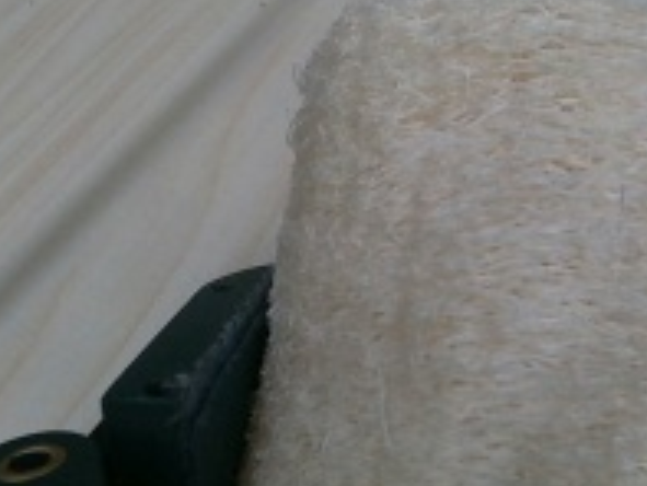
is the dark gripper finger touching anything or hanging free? it looks pressed up against the side of the beige object.
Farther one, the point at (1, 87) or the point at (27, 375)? The point at (1, 87).
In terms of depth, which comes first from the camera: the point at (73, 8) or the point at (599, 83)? The point at (599, 83).
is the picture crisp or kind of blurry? kind of blurry
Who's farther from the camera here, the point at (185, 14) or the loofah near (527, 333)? The point at (185, 14).
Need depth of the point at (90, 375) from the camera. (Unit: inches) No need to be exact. 6 in.
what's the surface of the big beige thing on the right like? it's rough and fibrous, with lots of fine tangled strands.
